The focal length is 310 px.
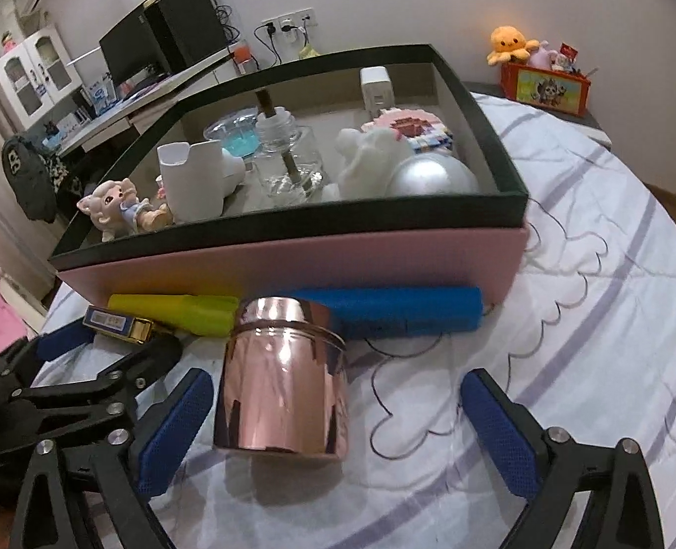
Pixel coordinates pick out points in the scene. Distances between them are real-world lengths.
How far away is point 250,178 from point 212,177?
50 millimetres

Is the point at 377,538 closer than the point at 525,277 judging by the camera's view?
Yes

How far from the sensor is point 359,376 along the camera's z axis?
0.389 ft

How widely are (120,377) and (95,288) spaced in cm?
10.0

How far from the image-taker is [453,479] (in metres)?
0.085

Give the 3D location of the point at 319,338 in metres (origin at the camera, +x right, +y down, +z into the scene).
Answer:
(-0.006, 0.021, 0.099)

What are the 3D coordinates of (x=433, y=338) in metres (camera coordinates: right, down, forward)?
(0.040, 0.026, 0.120)

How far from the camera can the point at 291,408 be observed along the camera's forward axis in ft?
0.270

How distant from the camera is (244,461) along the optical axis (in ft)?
0.344

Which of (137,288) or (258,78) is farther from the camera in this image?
(258,78)

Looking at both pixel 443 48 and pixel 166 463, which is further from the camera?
pixel 443 48

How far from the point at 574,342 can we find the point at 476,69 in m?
1.306

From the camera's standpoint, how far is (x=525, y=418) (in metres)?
0.068

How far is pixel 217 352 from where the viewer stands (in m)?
0.140

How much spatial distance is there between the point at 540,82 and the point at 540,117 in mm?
906

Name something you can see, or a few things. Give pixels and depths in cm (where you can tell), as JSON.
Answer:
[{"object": "shiny rose-gold tin", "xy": [285, 386], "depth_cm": 8.6}, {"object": "orange plush", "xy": [509, 45]}]

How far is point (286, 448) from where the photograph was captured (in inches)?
2.93

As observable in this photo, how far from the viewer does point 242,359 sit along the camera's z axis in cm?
9.1
